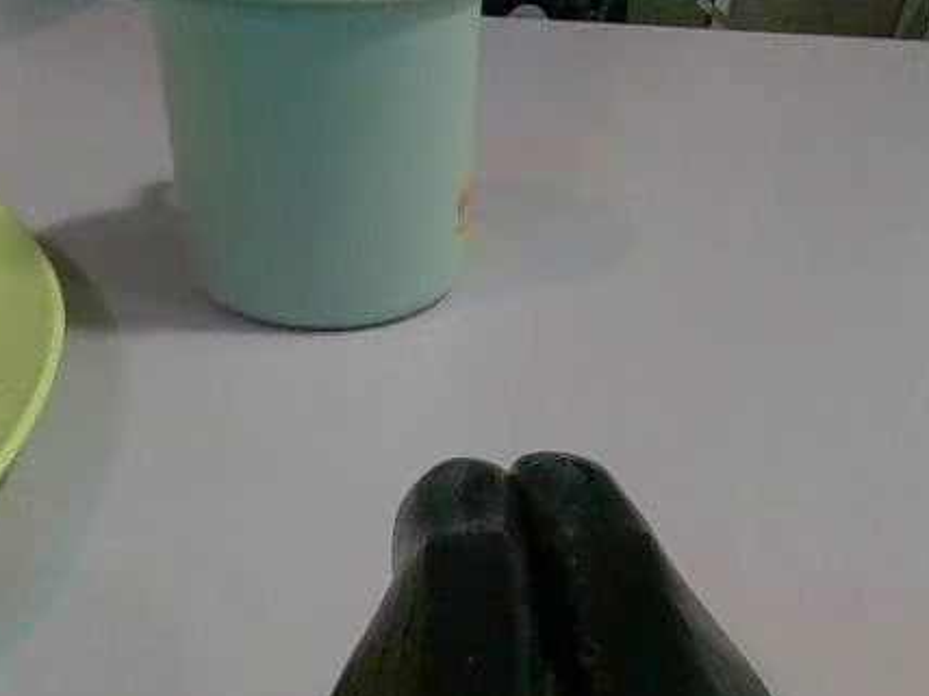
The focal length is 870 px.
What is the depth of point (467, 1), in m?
0.204
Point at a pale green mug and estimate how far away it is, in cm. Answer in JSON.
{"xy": [317, 57], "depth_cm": 18.7}
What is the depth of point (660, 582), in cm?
7.3
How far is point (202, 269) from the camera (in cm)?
23.2
